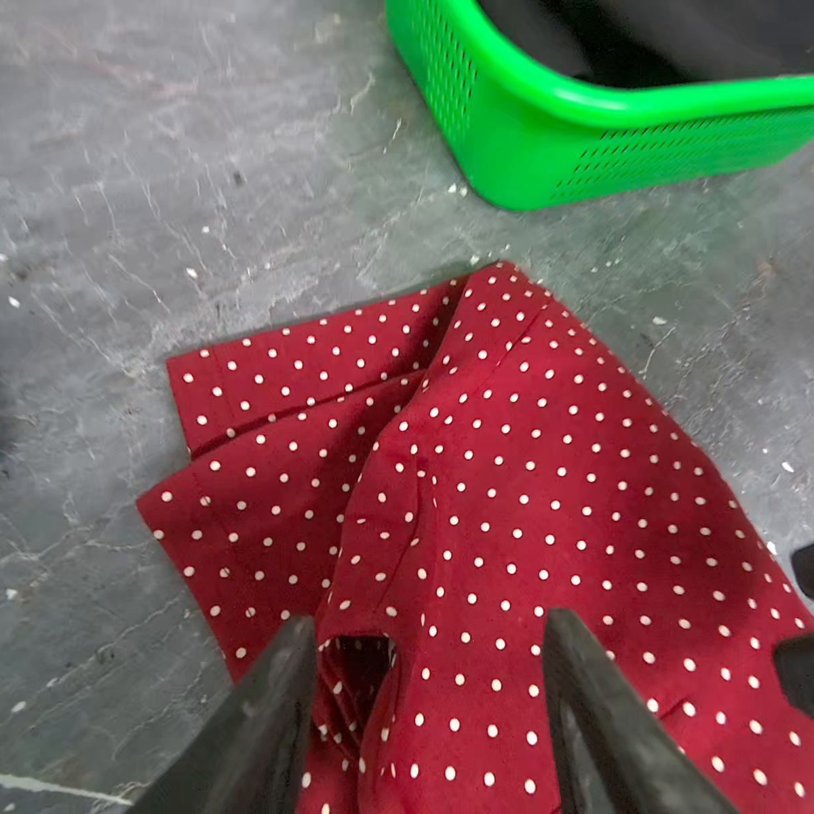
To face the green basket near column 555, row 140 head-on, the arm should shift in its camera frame up.
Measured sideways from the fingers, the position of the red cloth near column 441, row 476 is five millimetres to the right.
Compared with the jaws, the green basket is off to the right.
